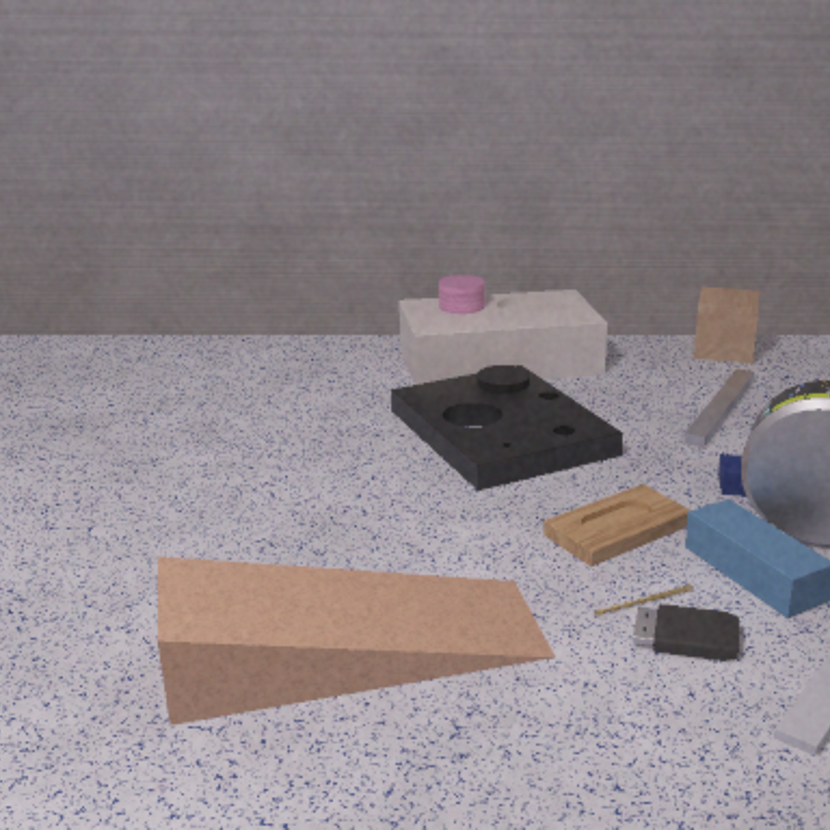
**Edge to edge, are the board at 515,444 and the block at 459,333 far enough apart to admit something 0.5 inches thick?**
No

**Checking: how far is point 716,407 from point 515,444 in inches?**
6.2

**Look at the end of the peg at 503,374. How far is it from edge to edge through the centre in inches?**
1.4

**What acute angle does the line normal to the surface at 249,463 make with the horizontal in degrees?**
90

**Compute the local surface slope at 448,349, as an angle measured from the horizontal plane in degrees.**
90

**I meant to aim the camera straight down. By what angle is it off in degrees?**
66

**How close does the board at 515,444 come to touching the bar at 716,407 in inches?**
1.8

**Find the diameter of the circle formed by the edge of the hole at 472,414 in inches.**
1.5

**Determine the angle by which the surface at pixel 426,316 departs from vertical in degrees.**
89

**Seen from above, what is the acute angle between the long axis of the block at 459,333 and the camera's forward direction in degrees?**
82

